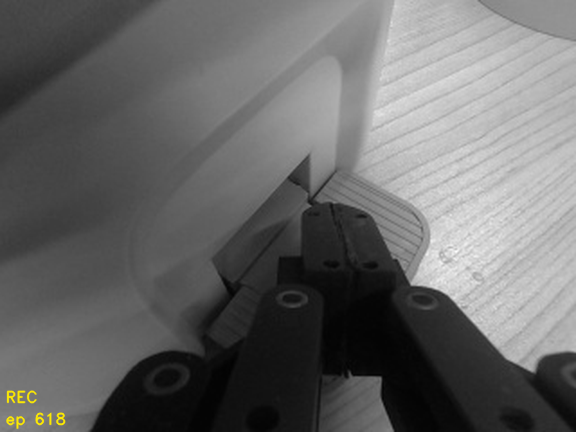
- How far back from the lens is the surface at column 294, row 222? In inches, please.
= 3.9
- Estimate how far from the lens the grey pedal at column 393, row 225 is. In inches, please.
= 4.6
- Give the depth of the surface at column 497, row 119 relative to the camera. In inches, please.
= 5.9
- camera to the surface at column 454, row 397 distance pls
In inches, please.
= 1.9
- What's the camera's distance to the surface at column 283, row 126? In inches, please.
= 3.5
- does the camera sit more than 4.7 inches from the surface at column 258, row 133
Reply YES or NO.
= NO
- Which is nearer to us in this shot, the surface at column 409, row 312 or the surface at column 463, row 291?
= surface at column 409, row 312
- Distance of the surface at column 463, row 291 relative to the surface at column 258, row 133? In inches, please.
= 3.1
